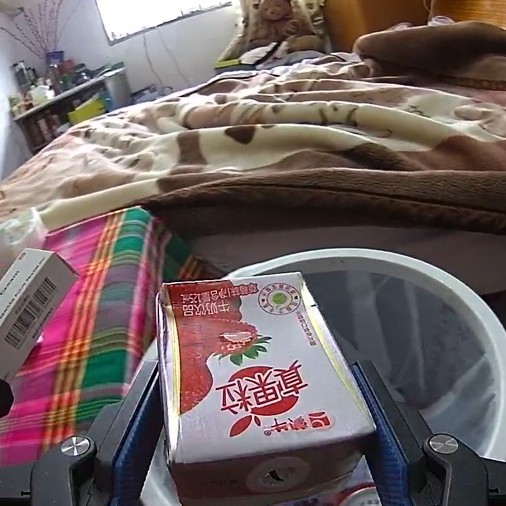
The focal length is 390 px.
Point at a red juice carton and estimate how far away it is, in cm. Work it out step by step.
Location: (263, 385)
Edges: (163, 400), (356, 380)
Apparent size = sqrt((356 - 163)**2 + (400 - 380)**2) = 194 px
Real size ~ 5.0 cm
Distance from the camera = focal length * real size / apparent size = 390 * 5.0 / 194 = 10.1 cm
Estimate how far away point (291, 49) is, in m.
2.116
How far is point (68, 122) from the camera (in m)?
2.239
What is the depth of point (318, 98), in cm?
81.8
